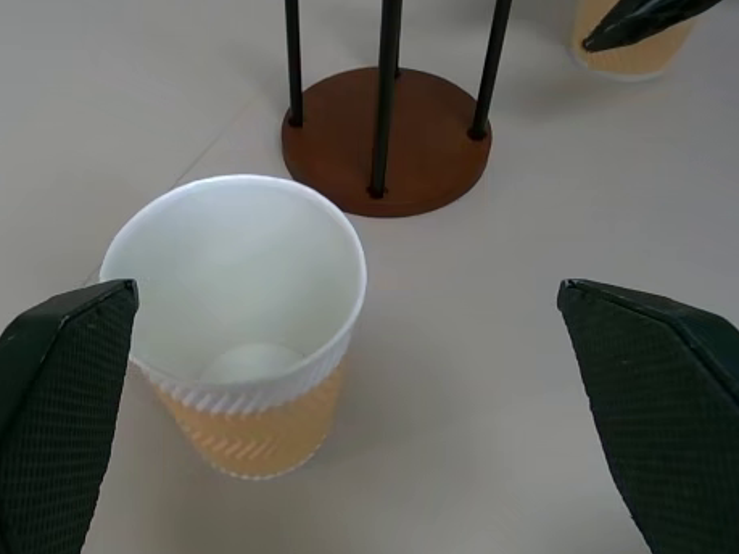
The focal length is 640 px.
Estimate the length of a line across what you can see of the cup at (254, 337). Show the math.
True span: about 10.2 cm
Opposite edges: (205, 179), (295, 467)
Span in the image = sqrt((295 - 205)^2 + (467 - 179)^2) = 302 px
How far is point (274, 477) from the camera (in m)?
0.224
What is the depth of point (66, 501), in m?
0.073
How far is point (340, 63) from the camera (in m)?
0.371
